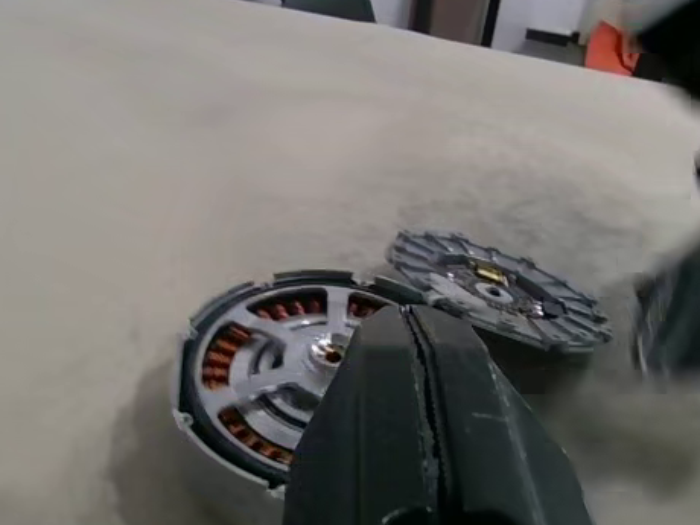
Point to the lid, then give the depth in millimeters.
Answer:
(496, 291), 215 millimeters

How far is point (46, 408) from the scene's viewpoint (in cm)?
17.7

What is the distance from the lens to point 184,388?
157 mm

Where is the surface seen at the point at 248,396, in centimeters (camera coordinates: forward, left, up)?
(15.4, 2.6, -3.5)

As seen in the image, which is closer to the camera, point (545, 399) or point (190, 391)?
point (190, 391)

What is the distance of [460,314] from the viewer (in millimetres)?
190

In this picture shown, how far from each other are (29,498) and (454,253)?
0.16 meters

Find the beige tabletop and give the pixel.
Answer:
(46, 181)

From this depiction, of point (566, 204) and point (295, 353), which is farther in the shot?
point (566, 204)

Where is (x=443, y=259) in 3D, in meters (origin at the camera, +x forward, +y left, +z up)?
(0.228, -0.036, 0.001)

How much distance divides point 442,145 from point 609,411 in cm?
24.3

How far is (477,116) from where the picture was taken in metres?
0.46

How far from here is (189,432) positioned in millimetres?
145

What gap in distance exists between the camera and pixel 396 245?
0.23 meters

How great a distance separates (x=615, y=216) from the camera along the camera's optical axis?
1.070ft

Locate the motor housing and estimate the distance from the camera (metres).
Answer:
(262, 391), 0.155 metres

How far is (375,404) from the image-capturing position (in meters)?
0.07

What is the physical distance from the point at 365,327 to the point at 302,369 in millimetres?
79

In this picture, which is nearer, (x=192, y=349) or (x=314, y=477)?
(x=314, y=477)

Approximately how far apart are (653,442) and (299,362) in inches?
4.55
